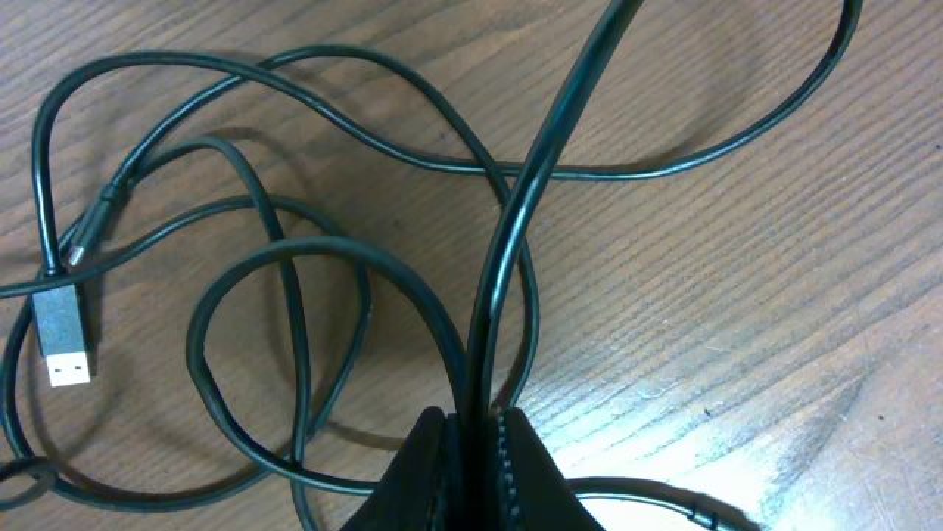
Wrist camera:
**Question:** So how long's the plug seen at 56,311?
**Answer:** 3.7cm

